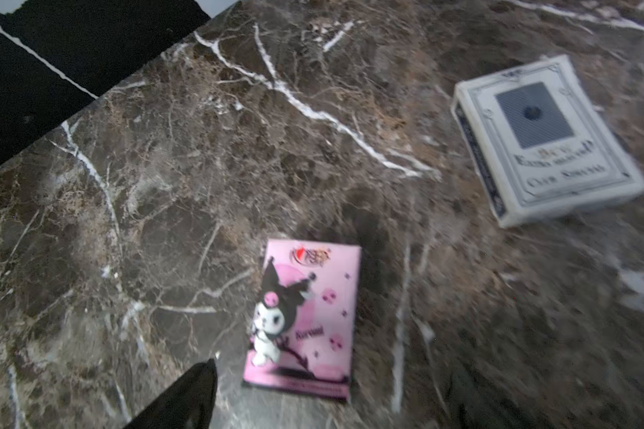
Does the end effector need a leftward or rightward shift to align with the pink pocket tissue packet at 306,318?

Left

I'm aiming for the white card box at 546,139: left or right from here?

Right

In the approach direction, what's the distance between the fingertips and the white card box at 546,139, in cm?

~8.8 centimetres

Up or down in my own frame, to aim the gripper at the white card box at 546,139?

Up

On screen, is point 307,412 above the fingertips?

No

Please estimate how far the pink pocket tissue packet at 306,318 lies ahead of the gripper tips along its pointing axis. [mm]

~34 millimetres

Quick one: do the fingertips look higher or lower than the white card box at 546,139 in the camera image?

Lower

